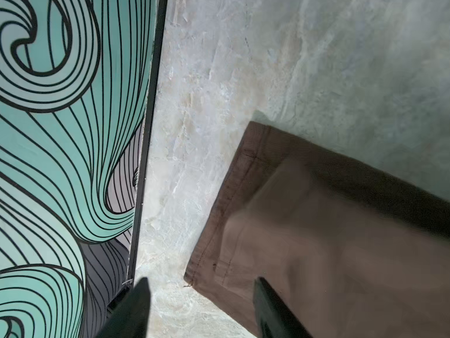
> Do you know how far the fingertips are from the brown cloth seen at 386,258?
Estimated at 14.1 centimeters.
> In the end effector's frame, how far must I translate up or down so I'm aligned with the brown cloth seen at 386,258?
Move 2.6 centimeters down.
